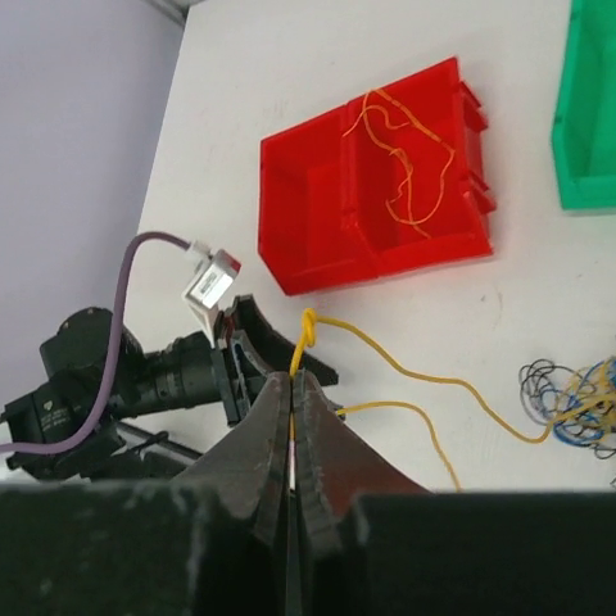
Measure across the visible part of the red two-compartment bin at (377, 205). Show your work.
Physical size ~ 18.1 cm
Edge pixels: (354, 99), (390, 274)
Size in pixels = sqrt((390 - 354)**2 + (274 - 99)**2) = 179 px
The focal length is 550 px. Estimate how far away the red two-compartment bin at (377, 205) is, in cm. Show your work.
Depth = focal length * physical size / size in pixels = 550 * 18.1 / 179 = 55.6 cm
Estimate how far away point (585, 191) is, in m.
0.447
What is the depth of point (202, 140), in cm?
84.0
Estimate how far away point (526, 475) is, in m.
0.476
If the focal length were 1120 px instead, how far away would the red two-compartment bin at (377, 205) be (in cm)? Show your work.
Depth = focal length * physical size / size in pixels = 1120 * 18.1 / 179 = 113.3 cm
